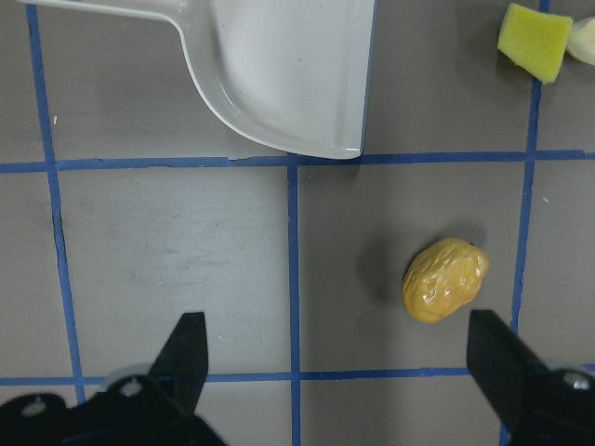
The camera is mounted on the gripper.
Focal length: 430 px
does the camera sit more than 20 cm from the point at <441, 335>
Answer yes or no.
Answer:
Yes.
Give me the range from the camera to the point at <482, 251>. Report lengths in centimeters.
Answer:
45.0 cm.
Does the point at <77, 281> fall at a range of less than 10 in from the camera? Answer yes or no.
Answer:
No.
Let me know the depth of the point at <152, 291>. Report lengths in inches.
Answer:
17.6 in.
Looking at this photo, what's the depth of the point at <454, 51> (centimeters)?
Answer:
42.3 cm.
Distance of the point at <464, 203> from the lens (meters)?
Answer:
0.444 m.
